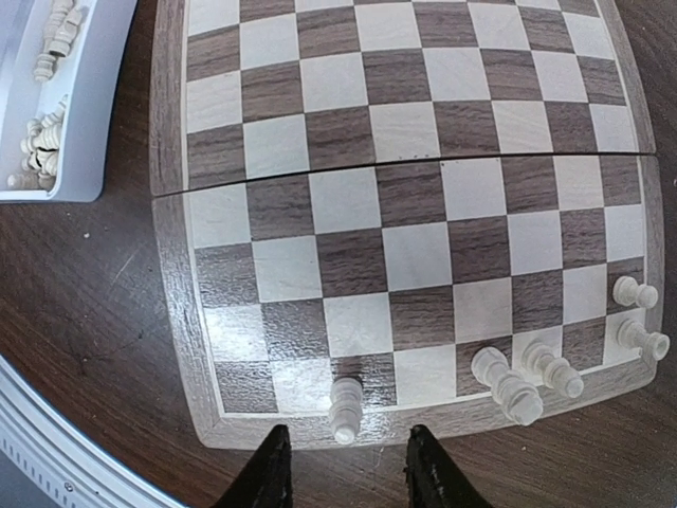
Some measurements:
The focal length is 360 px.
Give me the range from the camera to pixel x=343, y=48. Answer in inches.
6in

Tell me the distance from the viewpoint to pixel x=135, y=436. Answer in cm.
21cm

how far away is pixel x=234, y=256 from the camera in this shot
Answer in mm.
167mm

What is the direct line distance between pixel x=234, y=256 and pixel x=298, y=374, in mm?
66mm

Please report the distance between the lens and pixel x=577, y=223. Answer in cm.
16cm

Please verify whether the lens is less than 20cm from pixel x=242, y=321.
yes

